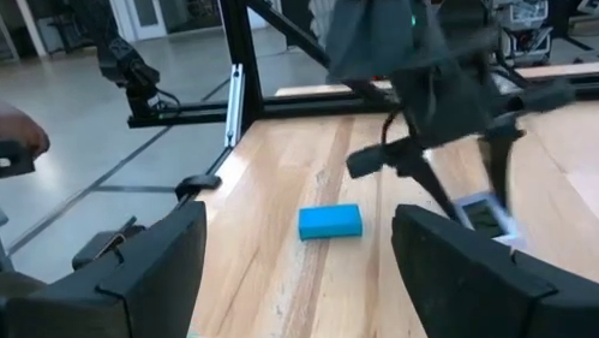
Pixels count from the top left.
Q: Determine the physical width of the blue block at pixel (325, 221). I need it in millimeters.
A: 32
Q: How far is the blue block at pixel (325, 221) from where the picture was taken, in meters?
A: 0.384
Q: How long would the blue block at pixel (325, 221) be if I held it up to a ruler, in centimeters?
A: 6.0
